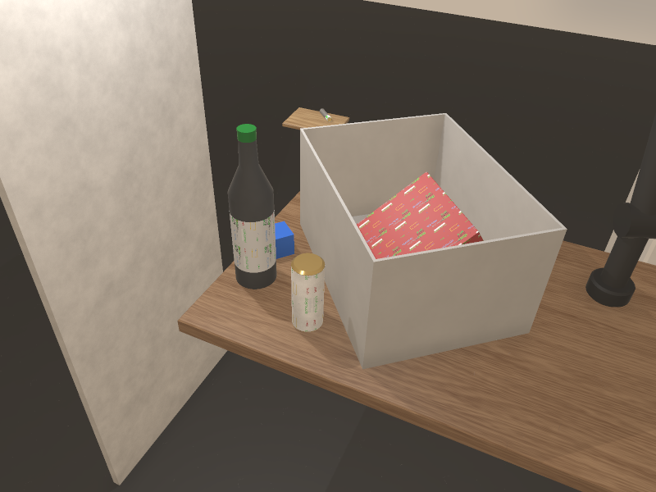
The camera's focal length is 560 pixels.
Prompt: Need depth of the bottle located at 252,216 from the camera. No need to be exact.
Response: 92 cm

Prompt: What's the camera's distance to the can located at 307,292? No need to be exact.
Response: 88 cm

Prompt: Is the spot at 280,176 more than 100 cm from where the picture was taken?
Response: yep

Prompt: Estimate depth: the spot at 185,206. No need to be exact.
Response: 143 cm

